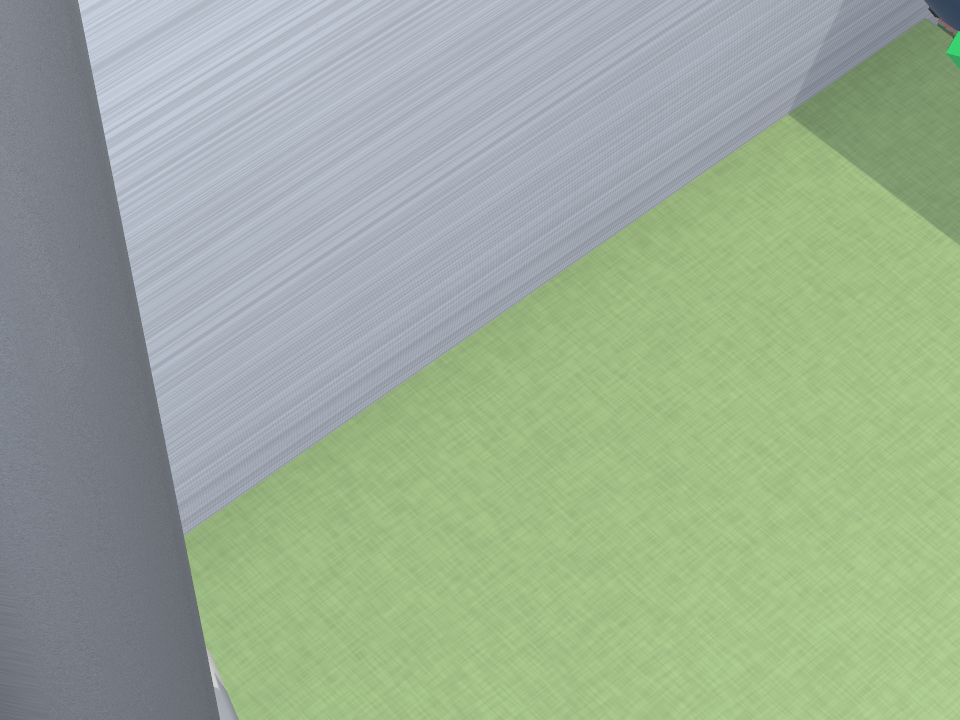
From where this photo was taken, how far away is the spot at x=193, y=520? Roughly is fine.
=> approx. 112 cm
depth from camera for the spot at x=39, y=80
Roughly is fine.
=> approx. 55 cm
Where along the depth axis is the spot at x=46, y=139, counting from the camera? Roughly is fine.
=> approx. 56 cm
